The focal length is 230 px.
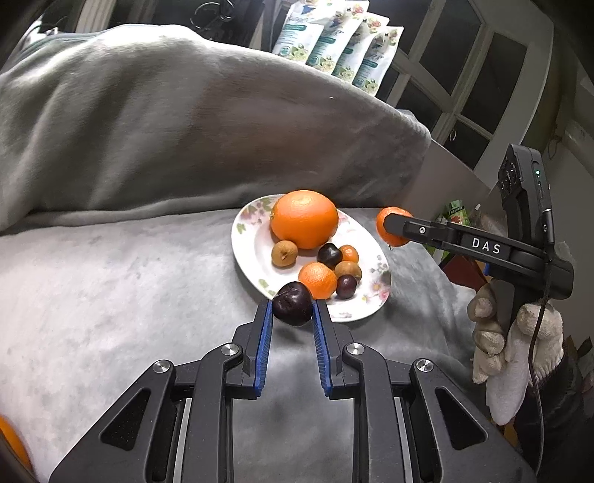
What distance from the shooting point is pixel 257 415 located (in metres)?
0.127

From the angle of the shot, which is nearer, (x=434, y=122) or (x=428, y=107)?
(x=428, y=107)

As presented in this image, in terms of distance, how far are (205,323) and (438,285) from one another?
335mm

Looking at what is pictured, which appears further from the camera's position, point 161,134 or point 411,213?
point 411,213

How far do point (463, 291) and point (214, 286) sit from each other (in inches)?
15.26

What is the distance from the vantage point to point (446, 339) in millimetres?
226

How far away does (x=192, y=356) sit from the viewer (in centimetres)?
14.3

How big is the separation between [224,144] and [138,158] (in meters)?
0.093

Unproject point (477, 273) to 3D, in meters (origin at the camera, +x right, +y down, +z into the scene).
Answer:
(0.611, 0.087, 0.567)

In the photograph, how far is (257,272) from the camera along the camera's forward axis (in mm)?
194

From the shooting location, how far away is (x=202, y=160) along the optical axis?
0.218 meters

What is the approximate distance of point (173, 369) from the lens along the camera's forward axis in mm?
63

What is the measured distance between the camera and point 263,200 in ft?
0.856

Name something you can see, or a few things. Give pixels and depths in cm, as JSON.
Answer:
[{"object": "dark plum", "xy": [291, 303], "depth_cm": 11.8}, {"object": "grey blanket", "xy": [111, 282], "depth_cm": 15.3}, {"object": "floral plate", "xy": [244, 245], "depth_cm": 21.1}]

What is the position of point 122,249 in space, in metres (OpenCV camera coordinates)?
(-0.167, 0.003, 0.179)

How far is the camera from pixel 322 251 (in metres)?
0.248

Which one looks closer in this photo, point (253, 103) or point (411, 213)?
point (253, 103)

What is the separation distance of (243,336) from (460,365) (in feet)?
0.866
